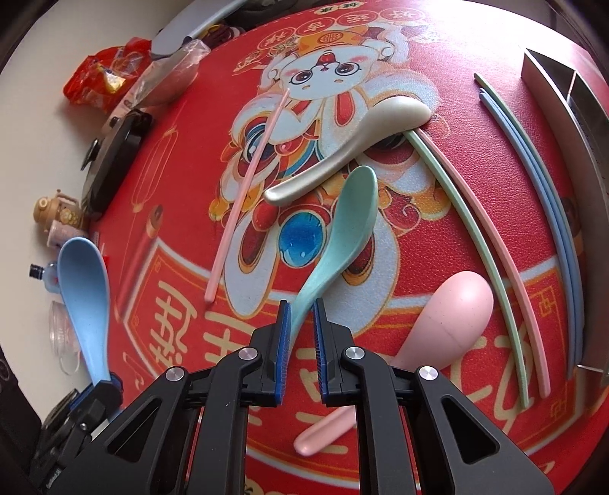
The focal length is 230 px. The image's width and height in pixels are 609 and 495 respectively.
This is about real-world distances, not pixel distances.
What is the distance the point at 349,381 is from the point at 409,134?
0.508 ft

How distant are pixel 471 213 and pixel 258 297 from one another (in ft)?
0.499

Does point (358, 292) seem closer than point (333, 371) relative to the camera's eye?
No

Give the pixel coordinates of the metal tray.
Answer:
[552,80]

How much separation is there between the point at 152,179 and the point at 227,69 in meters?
0.229

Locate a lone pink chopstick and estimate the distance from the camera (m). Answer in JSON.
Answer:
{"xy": [243, 192], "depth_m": 0.186}

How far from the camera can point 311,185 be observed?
0.523 ft

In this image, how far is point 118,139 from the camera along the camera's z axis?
330 mm

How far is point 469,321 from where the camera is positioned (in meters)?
0.090

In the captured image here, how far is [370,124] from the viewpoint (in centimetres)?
14.2

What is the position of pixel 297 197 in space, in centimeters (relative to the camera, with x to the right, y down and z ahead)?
(-0.2, -3.9, 16.2)

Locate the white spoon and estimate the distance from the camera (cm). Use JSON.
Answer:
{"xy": [354, 148], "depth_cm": 15.0}

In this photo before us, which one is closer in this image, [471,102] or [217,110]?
[471,102]

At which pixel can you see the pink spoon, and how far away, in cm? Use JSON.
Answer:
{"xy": [449, 316], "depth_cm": 9.4}

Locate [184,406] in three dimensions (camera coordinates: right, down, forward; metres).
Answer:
(-0.037, 0.049, 0.057)

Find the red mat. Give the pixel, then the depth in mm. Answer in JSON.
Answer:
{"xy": [438, 247], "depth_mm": 120}

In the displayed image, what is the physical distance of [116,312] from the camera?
0.255 metres

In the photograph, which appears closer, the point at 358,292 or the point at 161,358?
the point at 358,292

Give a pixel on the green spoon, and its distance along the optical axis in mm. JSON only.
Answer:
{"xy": [343, 236], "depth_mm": 135}

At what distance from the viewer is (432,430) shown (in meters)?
0.042

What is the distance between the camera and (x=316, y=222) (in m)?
0.157

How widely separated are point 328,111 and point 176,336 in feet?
0.809

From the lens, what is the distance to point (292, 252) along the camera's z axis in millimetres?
159
